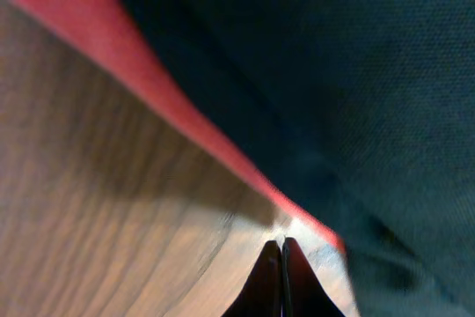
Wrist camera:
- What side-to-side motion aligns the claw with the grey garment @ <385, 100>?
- Should be 1.0 in right.
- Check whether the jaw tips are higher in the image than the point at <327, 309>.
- Yes.
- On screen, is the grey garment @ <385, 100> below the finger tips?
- No.
